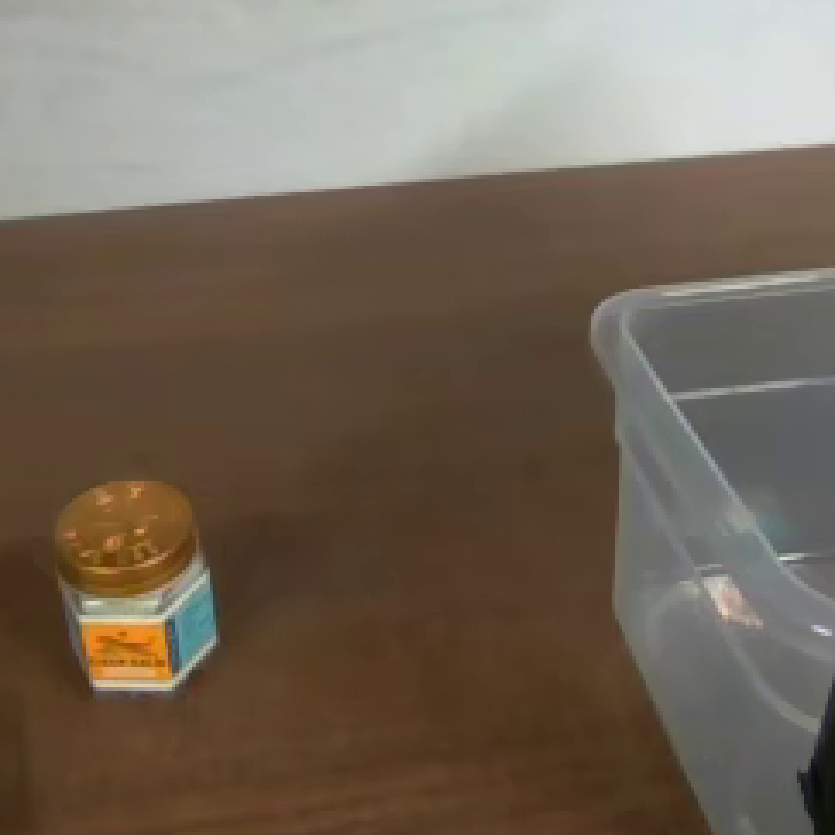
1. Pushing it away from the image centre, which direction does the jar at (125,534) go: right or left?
Left.
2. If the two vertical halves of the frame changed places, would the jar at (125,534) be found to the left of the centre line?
No.
